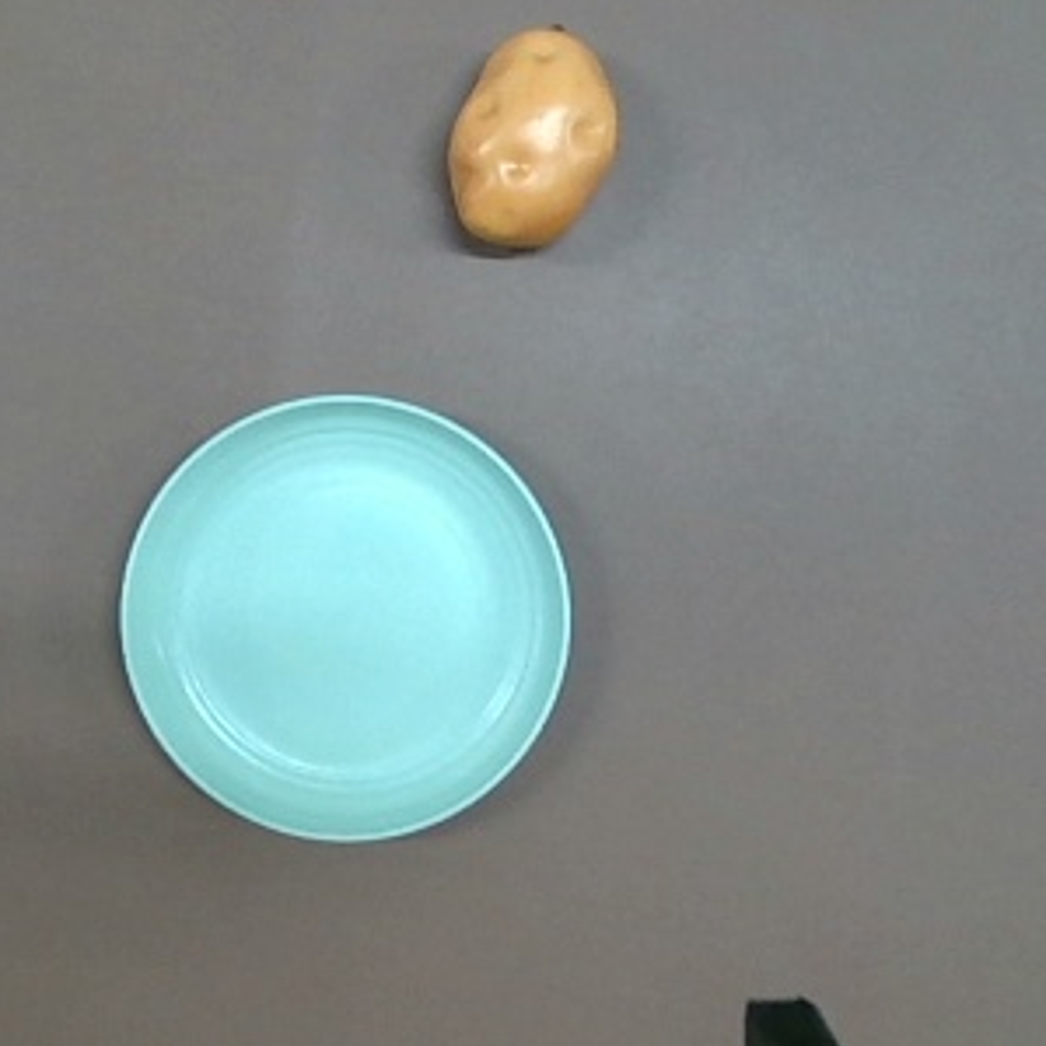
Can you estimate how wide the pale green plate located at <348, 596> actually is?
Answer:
Close to 20 cm.
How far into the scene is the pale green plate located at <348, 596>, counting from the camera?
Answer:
Close to 61 cm.
